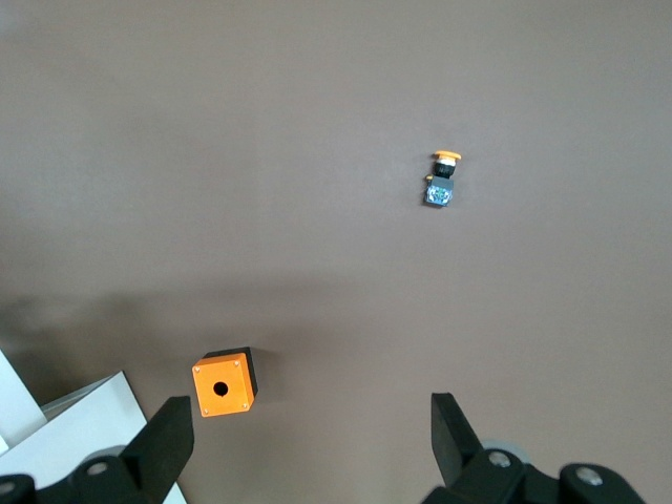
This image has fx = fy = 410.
(1) Could you estimate how far point (497, 195) is from the camera?
Solution: Maybe 61.3 centimetres.
(2) What's the range from the camera to point (356, 43)?
Solution: Roughly 59.7 centimetres.
(3) Report the depth value at the orange-capped button seen at (441, 179).
Solution: Roughly 58.6 centimetres from the viewpoint.
(4) Roughly how far is the brown table seen at (315, 158) from the orange-capped button seen at (441, 179) in the actual scene?
Solution: Approximately 18.9 centimetres.
(5) Could you estimate how far the brown table seen at (315, 158) is from the camera?
Solution: Around 61.5 centimetres.
(6) is the orange cube seen at (224, 384) closer than 100 centimetres to the camera
Solution: yes
